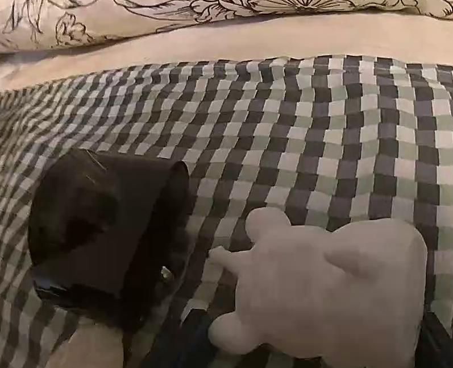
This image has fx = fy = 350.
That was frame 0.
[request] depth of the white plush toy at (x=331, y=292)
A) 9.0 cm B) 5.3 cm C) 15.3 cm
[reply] A
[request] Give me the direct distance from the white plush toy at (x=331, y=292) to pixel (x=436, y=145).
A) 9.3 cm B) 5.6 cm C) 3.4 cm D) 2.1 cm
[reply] A
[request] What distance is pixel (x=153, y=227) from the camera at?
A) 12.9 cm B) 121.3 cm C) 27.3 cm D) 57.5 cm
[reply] A
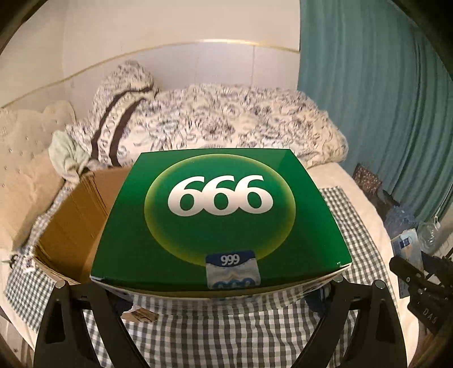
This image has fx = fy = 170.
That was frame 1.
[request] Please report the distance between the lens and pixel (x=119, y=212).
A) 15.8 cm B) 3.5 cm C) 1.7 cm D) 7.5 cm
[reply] D
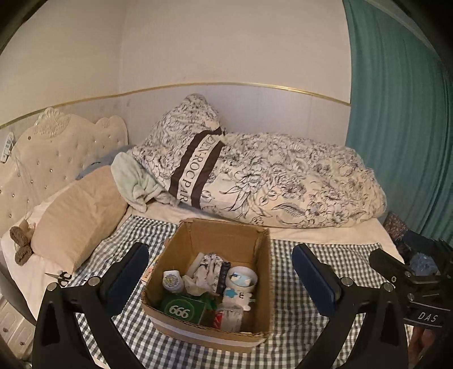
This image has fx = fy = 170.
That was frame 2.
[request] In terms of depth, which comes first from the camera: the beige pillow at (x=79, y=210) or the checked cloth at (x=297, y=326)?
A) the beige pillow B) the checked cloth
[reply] B
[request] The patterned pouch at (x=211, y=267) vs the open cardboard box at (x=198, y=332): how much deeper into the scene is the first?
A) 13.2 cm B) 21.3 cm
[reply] B
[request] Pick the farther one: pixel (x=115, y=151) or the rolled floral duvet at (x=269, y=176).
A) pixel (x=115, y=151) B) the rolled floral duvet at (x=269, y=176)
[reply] A
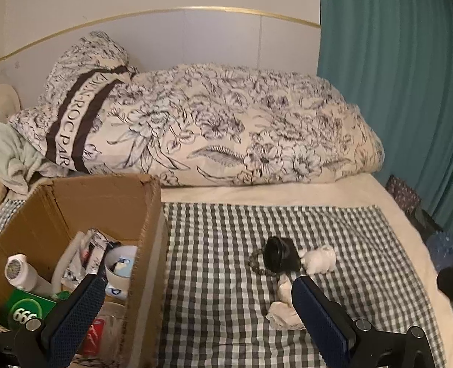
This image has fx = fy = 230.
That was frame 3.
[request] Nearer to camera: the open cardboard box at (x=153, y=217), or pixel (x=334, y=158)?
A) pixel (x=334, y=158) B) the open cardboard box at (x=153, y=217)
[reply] B
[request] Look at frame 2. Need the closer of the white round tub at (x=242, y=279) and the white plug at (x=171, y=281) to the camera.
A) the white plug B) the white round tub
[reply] A
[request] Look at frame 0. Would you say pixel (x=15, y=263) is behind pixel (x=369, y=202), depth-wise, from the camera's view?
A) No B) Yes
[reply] B
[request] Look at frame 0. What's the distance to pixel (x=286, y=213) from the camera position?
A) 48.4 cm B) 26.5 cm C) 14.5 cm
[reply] C
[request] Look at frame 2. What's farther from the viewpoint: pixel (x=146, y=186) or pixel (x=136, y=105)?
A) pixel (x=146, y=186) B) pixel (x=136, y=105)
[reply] B
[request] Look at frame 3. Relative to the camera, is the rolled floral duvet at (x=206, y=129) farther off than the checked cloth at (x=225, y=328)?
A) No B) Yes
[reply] B
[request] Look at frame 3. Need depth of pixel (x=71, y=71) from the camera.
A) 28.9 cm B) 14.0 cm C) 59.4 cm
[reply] C
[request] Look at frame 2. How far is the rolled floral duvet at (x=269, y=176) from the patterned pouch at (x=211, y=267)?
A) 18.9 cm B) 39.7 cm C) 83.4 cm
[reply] B
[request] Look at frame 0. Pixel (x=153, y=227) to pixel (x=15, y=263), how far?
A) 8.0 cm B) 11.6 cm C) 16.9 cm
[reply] B
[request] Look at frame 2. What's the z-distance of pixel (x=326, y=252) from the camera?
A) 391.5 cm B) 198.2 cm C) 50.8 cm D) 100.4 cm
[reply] C
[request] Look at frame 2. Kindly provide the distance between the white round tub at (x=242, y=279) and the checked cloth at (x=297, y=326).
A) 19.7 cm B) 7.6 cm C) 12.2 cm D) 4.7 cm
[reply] A
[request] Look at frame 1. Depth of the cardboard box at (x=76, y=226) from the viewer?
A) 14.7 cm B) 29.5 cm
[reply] B
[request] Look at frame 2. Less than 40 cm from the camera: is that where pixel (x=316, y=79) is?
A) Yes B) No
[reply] B
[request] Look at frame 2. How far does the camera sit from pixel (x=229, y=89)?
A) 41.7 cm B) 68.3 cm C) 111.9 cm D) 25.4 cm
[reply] C
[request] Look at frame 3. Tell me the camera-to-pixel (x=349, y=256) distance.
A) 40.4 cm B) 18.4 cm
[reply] A
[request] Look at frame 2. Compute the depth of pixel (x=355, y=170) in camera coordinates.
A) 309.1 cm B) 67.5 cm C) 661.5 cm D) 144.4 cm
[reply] B
